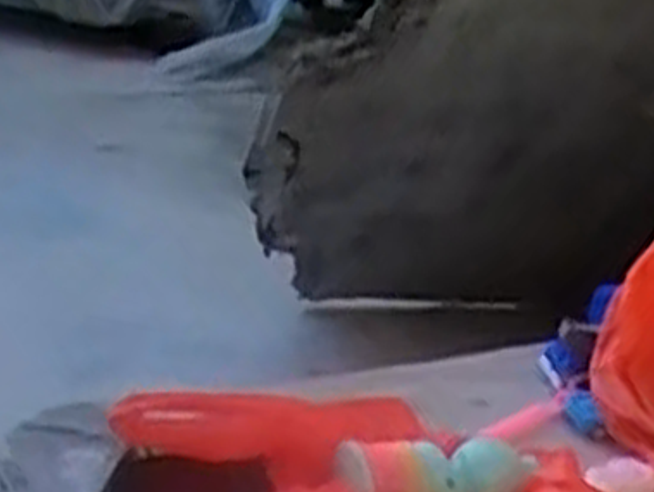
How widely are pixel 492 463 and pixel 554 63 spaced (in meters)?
0.989

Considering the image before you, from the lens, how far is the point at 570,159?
1849 mm

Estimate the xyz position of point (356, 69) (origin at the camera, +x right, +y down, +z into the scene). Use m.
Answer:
(0.034, -0.203, 1.534)

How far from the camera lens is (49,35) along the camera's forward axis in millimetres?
2388

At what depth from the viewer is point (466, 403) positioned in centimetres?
92.4

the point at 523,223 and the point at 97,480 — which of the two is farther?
the point at 523,223

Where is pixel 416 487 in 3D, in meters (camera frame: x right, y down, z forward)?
(0.048, 0.130, 0.726)

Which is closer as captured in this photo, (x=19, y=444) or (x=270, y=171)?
(x=19, y=444)

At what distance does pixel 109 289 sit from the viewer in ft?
7.007

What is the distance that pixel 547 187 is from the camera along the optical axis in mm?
1887

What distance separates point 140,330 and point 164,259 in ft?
0.420

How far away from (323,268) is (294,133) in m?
0.358

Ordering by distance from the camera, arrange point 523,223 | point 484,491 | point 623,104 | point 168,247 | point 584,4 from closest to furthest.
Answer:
point 484,491
point 584,4
point 623,104
point 523,223
point 168,247

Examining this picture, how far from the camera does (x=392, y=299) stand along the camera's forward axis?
2059mm

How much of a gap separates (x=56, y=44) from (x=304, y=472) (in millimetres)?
1750

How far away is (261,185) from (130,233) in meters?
0.491

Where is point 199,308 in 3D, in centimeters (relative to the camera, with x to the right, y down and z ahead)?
(-21.2, 10.3, 221.8)

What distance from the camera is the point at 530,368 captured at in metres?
0.961

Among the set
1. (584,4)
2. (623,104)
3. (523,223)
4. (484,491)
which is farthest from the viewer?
(523,223)

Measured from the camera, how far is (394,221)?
1884 mm

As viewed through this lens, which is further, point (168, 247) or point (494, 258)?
point (168, 247)

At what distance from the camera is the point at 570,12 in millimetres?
1576

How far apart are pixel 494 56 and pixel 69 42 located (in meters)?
1.081
